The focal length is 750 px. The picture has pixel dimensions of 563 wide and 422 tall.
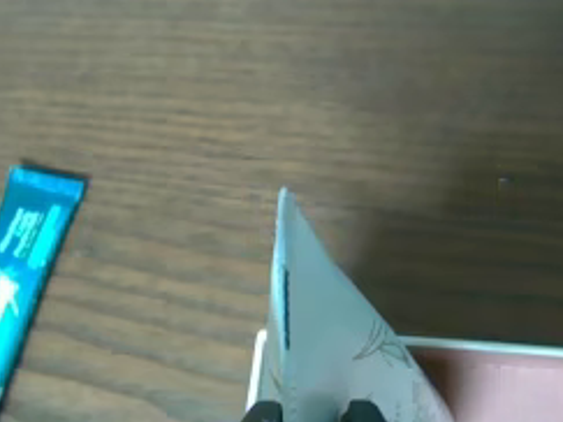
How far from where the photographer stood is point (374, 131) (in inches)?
11.73

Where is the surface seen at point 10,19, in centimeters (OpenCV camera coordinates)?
(-12.5, -8.8, 34.8)

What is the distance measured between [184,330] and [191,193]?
2.17 inches

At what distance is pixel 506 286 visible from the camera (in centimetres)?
27.4

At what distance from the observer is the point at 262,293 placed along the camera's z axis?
29.3 centimetres

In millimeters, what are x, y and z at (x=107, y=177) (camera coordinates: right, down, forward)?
(-73, -14, 319)

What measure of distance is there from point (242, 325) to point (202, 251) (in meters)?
0.034

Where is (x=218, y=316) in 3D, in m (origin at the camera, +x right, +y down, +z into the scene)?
(-0.024, 0.041, 0.295)

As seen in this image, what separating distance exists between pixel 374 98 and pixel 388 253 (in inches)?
2.50

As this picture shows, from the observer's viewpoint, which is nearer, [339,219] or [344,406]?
[344,406]

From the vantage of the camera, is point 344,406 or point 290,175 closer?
point 344,406

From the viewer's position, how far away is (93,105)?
0.328 meters

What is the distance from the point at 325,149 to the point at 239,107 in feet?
0.135

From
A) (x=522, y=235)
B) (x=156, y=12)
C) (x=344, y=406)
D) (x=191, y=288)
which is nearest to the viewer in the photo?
(x=344, y=406)

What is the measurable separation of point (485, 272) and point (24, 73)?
0.716ft

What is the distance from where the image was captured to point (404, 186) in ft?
0.953

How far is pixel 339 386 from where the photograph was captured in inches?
3.80

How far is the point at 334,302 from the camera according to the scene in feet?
0.324

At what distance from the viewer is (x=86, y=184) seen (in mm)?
321

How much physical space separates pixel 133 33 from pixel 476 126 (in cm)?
15.4

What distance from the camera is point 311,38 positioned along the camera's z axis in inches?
12.31

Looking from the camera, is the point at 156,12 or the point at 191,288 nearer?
the point at 191,288

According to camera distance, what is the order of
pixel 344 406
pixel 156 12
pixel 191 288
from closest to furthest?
pixel 344 406
pixel 191 288
pixel 156 12
